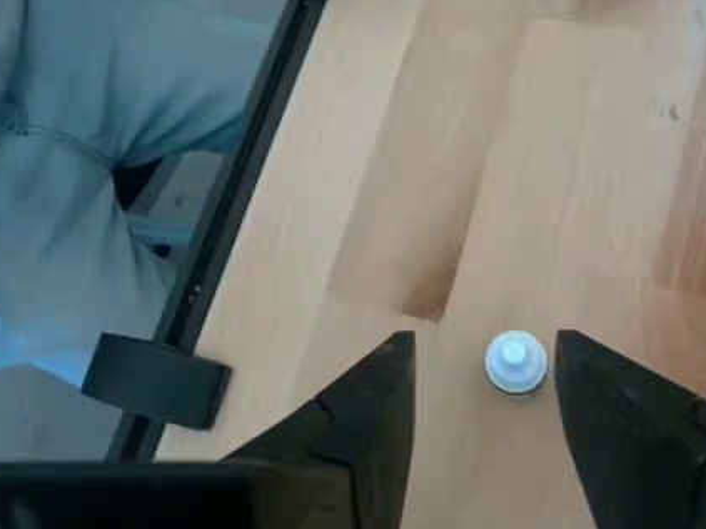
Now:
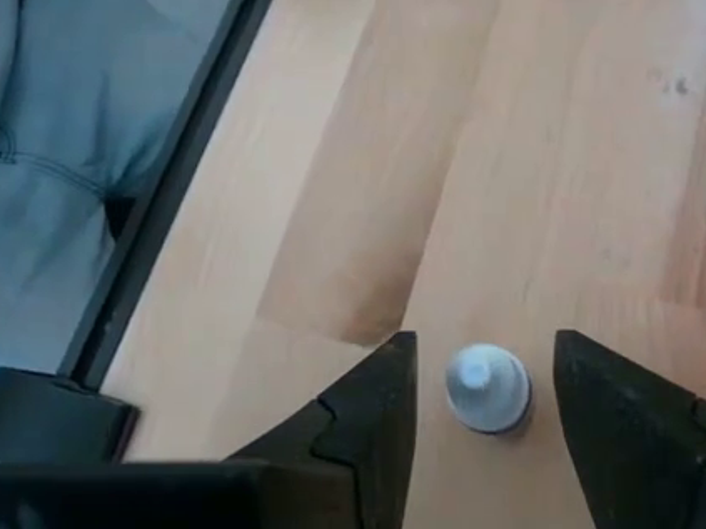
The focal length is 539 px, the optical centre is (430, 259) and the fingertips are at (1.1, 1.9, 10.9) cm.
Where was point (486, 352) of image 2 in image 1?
[513, 331]
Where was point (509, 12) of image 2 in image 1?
[533, 40]
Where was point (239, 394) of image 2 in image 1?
[314, 357]
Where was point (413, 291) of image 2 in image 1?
[456, 276]
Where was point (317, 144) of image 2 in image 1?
[371, 147]
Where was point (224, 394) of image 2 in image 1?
[303, 357]
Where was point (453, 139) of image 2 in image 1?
[486, 149]
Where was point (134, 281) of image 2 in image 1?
[216, 258]
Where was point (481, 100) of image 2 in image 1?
[510, 116]
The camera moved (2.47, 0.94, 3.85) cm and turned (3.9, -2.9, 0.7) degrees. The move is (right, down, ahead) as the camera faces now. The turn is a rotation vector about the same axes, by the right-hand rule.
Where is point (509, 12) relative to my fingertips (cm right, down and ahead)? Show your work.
In image 1: (533, 40)
Lens distortion: small
With the camera's turn undone = (533, 40) rotated by (-3.9, 2.9, -0.7) degrees = (556, 78)
Disparity in y = 78 - 12 = 66 px
Pixels from centre = 78 - 259 = -181 px
Depth = (focal length * move down - pixels from centre * move ahead) / disparity = (539 * 0.94 - (-181) * 3.85) / 66 = (506.66 - (-696.85)) / 66 = 1203.51 / 66 = 18.2 cm
Right of the camera = (x - centre x) * depth / focal length = (509 - 430) * 18.2 / 539 = 2.7 cm
Down from the camera = (y - centre y) * depth / focal length = (12 - 259) * 18.2 / 539 = -8.3 cm
From the fingertips = (right, down, depth) - fingertips = (2.7, -8.3, 18.2) - (1.1, 1.9, 10.9) = (1.6, -10.2, 7.3) cm
Between the fingers? no
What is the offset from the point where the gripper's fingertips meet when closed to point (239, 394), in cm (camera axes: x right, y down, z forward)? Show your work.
In image 1: (314, 357)
Lens distortion: small
With the camera's turn undone = (314, 357) rotated by (-3.9, 2.9, -0.7) degrees = (342, 396)
Disparity in x = 342 - 239 = 103 px
Pixels from centre = 342 - 430 = -88 px
Depth = (focal length * move right - pixels from centre * move ahead) / disparity = (539 * 2.47 - (-88) * 3.85) / 103 = (1331.33 - (-338.8)) / 103 = 1670.13 / 103 = 16.2 cm
Right of the camera = (x - centre x) * depth / focal length = (239 - 430) * 16.2 / 539 = -5.7 cm
Down from the camera = (y - centre y) * depth / focal length = (394 - 259) * 16.2 / 539 = 4.1 cm
From the fingertips = (right, down, depth) - fingertips = (-5.7, 4.1, 16.2) - (1.1, 1.9, 10.9) = (-6.8, 2.2, 5.3) cm
Between the fingers? no
